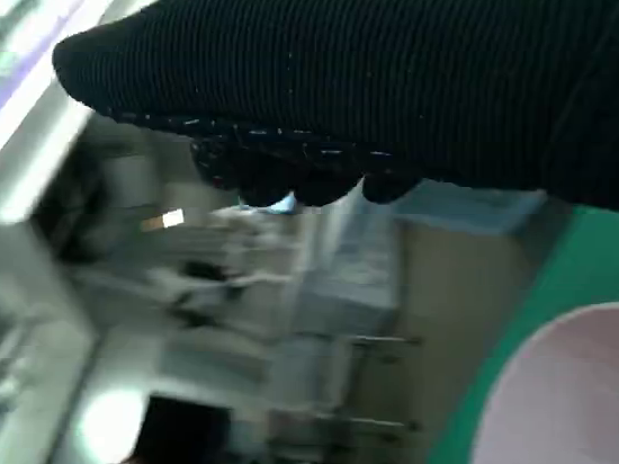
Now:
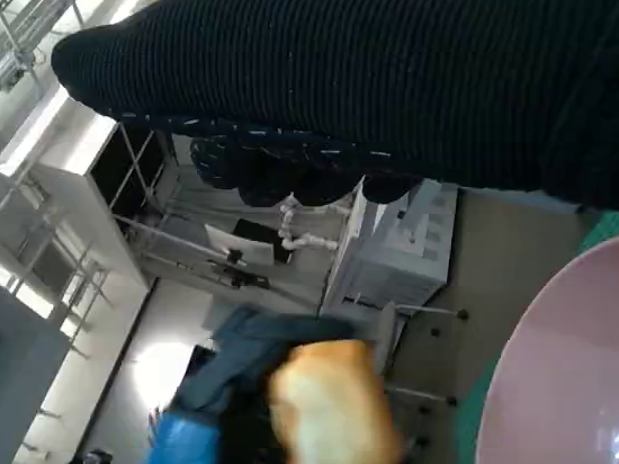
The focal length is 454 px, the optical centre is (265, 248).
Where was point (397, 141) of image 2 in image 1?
on the gripper
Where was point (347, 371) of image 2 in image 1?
moved
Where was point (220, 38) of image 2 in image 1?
moved
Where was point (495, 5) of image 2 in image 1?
on the gripper
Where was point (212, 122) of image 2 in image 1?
on the gripper
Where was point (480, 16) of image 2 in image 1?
on the gripper
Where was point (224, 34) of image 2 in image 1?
moved
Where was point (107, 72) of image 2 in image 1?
on the gripper
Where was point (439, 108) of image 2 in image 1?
on the gripper
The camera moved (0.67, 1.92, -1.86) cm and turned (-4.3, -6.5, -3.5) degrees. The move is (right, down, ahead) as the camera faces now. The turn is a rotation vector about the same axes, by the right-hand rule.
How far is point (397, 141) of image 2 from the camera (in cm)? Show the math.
Same point in image 1: it moves with the camera, so can't triangulate
Estimated depth: about 7.2 cm
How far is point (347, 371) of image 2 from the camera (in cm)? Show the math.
Same point in image 1: it moved, so can't triangulate
Estimated depth: about 17.4 cm
